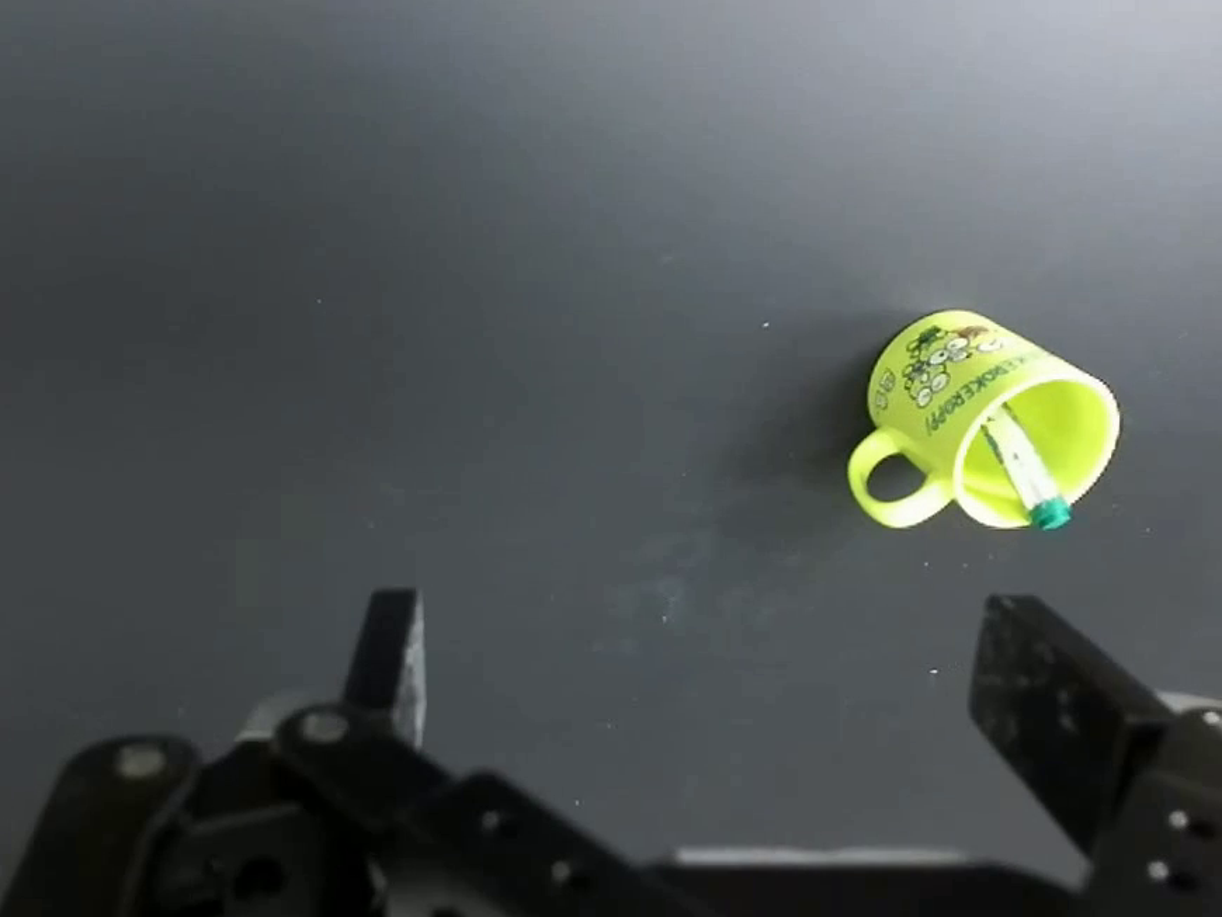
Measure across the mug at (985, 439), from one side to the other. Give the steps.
Physical size ≈ 9.7 cm
Edges: (967, 514), (1013, 332)
Apparent size = √((1013 - 967)² + (514 - 332)²) = 188 px
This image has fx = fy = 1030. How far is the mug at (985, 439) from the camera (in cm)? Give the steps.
Depth = focal length × physical size / apparent size = 1030 × 9.7 / 188 = 53.1 cm
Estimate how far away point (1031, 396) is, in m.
0.55
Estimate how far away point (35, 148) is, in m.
0.45
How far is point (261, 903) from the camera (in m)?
0.12
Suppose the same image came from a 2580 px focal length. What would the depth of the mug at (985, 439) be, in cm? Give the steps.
Depth = focal length × physical size / apparent size = 2580 × 9.7 / 188 = 133.1 cm
